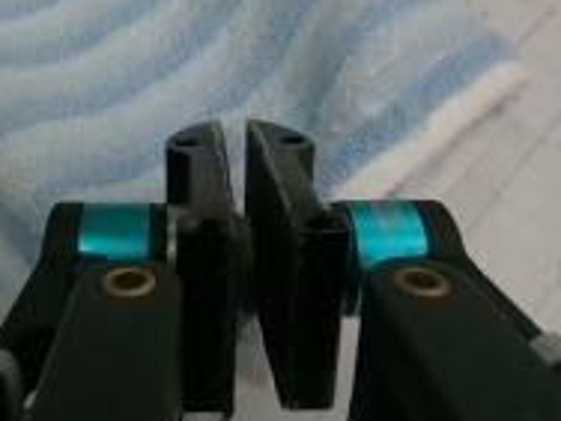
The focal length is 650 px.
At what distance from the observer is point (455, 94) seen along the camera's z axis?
146mm

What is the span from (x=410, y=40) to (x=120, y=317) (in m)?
0.107

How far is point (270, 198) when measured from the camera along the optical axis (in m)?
0.089

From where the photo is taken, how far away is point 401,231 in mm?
83

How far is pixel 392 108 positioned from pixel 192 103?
1.69 inches

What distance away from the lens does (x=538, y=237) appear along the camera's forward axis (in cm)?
15.5

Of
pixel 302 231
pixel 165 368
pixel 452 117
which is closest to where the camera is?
pixel 165 368

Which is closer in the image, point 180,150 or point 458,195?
point 180,150

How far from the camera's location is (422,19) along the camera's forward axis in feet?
0.492

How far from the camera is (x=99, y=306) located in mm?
63

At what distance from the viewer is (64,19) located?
0.155 m

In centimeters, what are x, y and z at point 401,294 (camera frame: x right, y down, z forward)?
(1.2, 0.8, 7.0)

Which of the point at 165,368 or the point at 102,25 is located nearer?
the point at 165,368

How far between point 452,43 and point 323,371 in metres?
0.092

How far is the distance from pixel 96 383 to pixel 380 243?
41mm

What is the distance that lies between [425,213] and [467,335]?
24 millimetres

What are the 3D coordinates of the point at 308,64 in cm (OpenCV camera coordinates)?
(0.6, -3.3, 14.9)

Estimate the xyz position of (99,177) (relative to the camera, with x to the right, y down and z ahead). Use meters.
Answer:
(-0.033, -0.006, 0.117)

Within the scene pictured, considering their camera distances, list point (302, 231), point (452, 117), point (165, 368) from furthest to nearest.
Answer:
point (452, 117), point (302, 231), point (165, 368)

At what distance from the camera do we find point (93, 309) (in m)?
0.062

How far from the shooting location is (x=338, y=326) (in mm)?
83

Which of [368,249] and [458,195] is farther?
[458,195]

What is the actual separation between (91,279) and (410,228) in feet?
0.129
